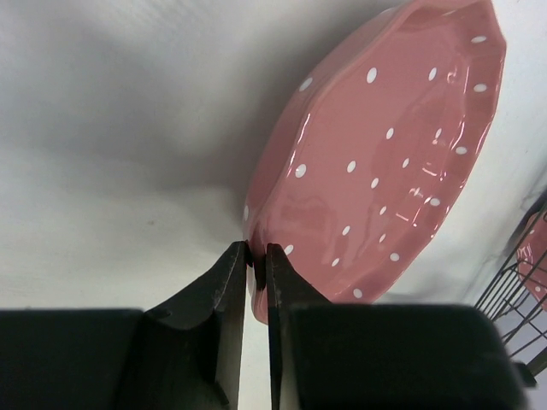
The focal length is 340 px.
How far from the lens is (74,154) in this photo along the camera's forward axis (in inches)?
5.04

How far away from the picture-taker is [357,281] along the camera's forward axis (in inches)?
9.49

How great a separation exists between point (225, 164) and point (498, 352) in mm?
144

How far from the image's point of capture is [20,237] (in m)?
0.137

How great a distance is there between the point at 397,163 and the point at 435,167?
0.040 m

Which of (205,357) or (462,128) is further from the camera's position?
(462,128)

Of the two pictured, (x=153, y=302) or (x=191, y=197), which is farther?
(x=153, y=302)

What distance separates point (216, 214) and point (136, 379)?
0.145m

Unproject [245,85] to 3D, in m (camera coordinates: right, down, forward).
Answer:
(-0.011, -0.054, 0.144)

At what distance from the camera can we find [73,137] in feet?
0.407

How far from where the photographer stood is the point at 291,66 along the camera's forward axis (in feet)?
0.488

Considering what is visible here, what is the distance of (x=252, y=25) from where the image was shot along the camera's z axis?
13.1 centimetres

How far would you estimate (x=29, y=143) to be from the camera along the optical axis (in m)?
0.119

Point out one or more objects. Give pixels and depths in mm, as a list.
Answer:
- plate (385, 163): 209 mm

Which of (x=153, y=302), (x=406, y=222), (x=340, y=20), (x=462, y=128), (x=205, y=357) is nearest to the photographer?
(x=205, y=357)

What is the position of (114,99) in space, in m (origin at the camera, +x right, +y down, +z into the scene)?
(-0.058, -0.041, 0.124)

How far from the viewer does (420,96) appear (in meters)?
0.195

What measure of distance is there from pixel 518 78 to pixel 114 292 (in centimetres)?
30.2
